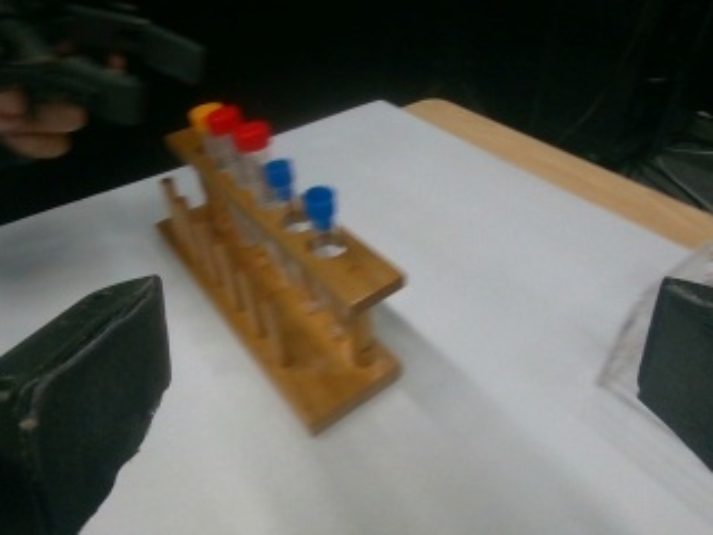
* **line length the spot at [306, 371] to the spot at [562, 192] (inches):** 12.0
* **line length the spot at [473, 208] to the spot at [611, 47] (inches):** 47.0
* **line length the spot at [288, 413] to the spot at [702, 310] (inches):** 9.7
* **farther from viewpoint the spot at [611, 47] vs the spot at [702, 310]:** spot at [611, 47]
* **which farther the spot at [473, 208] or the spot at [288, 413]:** spot at [473, 208]
